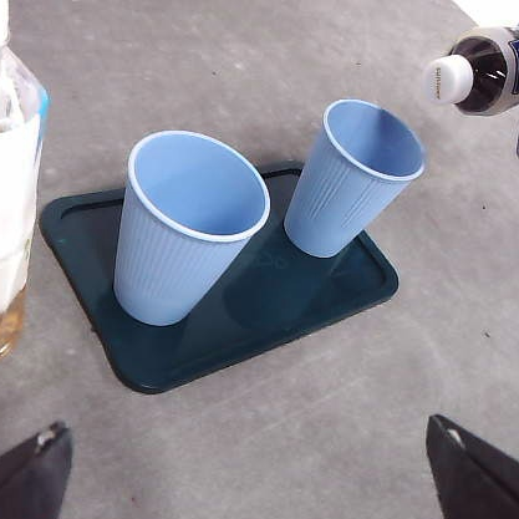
To be in line with the blue cup at (359, 133), the fingertips should slide 84 millimeters right.
To be in line with the dark tray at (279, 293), the fingertips should slide 21 millimeters right.
The fingertips would draw even with the dark tray after a forward move of 306 millimeters.
Along the tool axis, the blue cup at (359, 133) sits beyond the tool tip by 358 millimeters.
